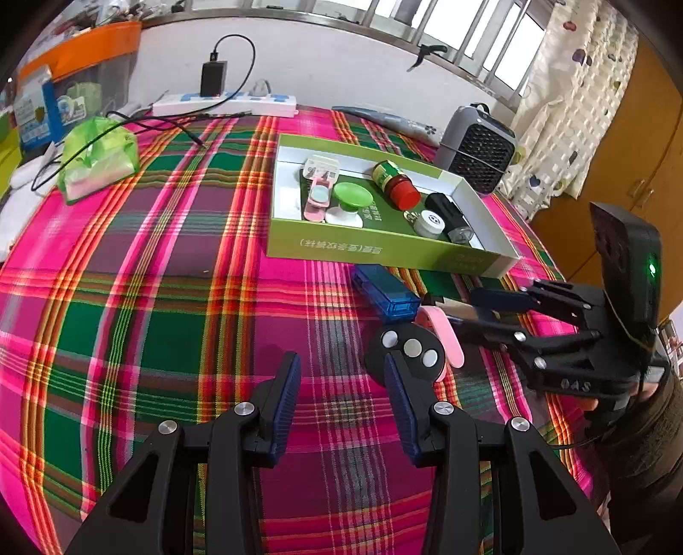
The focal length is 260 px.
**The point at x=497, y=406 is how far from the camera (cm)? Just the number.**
15.6

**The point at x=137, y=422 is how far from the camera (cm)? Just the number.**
9.2

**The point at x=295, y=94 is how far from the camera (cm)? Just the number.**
49.0

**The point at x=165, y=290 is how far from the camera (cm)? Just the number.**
13.9

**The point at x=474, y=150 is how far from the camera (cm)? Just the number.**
29.0

